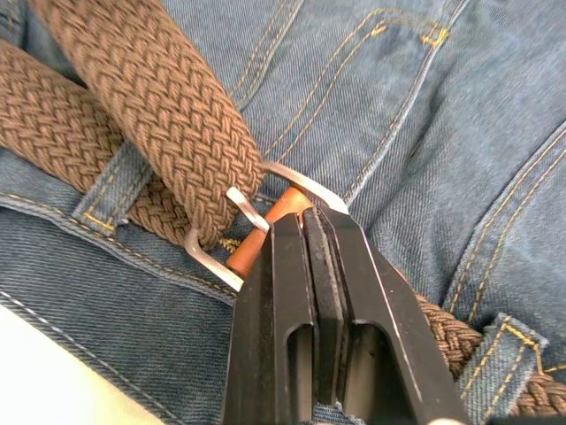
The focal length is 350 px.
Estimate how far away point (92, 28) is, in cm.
9.4
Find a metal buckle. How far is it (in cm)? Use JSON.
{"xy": [302, 181], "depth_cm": 10.9}
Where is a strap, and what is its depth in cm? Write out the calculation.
Location: (150, 79)
Edge pixels: (119, 125), (204, 62)
Size in pixels = √((204 − 119)² + (125 − 62)²) = 106 px
Real size ≈ 3.2 cm
Distance from the camera = focal length × real size / size in pixels = 350 × 3.2 / 106 = 10.6 cm
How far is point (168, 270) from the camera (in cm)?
11.8
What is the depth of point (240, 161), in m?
0.110
